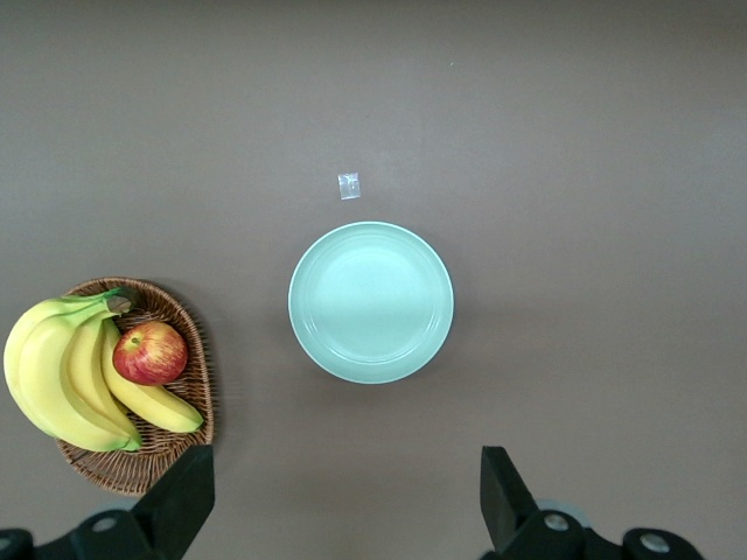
Q1. Relative to the small white tag, is the pale mint-green plate at column 371, row 302 up or down in the image?
A) up
B) down
A1. B)

Q2. is the small white tag on the left or right of the robot's hand in this shot?
A) left
B) right
A2. A)

Q3. Is 56 centimeters forward too far, in the sense that the gripper's fingertips would go past the pale mint-green plate at column 371, row 302?
A) No
B) Yes
A3. B)

